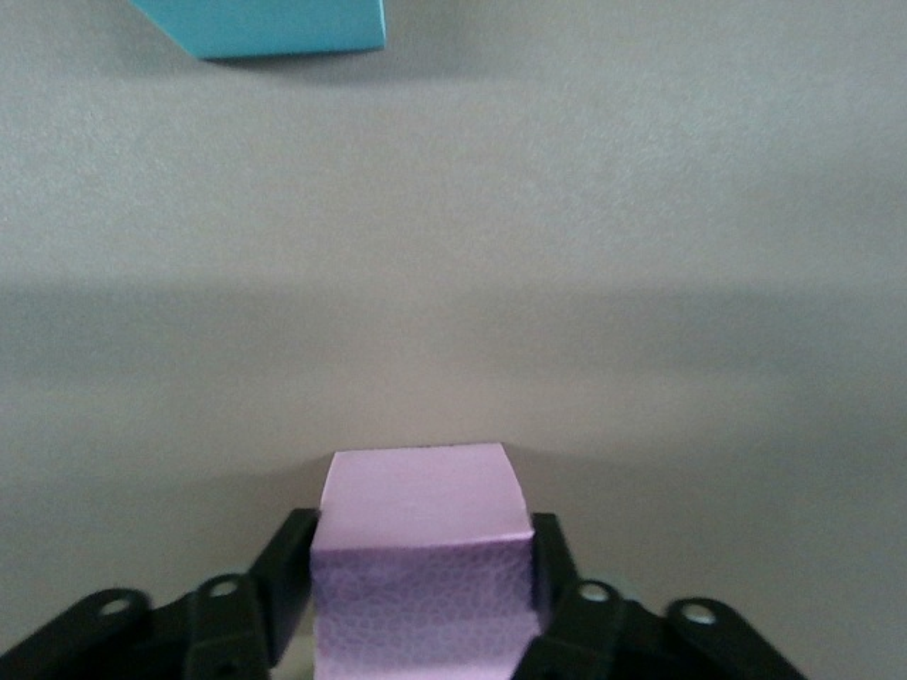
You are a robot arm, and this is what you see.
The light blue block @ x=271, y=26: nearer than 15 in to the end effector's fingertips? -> Yes.
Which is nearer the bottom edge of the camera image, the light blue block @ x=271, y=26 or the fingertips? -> The fingertips.
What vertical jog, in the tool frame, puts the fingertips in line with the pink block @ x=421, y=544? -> 0.7 in up.
